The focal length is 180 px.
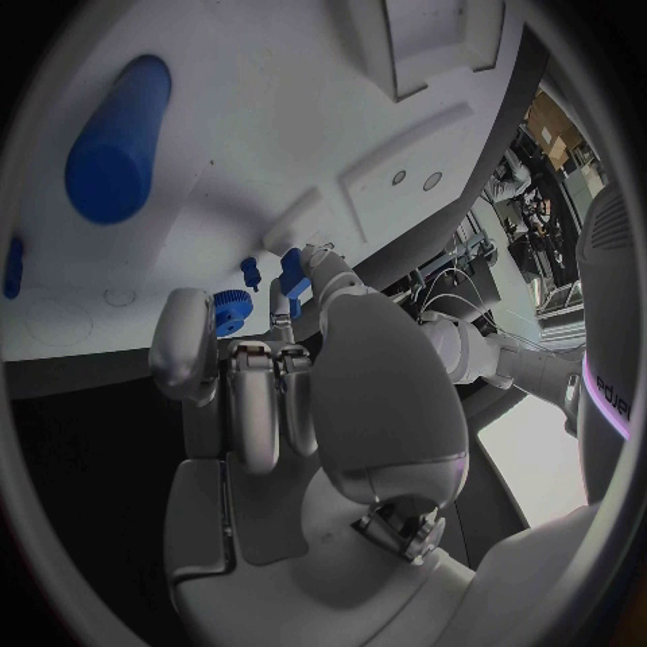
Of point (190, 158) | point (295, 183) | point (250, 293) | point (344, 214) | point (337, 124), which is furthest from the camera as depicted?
point (250, 293)

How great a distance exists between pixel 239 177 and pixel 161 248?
0.050m

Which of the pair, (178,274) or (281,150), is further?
(178,274)

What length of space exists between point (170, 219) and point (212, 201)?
2.2cm

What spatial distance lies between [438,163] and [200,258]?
0.637 feet

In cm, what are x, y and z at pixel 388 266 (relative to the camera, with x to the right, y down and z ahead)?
(15.8, -10.2, 38.2)

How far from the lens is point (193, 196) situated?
63 millimetres

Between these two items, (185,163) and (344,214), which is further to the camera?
(344,214)

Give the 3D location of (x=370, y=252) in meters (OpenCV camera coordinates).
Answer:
(0.074, -0.080, 0.246)

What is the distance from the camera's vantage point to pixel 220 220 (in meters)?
0.088

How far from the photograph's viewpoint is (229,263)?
0.126 m

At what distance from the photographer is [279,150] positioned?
0.071 metres

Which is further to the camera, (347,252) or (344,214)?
(347,252)

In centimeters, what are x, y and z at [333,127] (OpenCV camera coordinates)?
(0.8, -7.8, 7.1)

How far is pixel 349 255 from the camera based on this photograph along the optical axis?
0.215 meters

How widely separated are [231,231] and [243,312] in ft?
0.297

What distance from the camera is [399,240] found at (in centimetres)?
27.3

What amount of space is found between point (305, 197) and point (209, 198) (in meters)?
0.059

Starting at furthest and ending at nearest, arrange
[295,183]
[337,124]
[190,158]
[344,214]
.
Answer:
1. [344,214]
2. [295,183]
3. [337,124]
4. [190,158]

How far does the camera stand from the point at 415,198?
152 millimetres

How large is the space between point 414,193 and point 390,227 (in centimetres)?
5.0

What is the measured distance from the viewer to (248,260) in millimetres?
133

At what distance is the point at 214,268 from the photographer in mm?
120
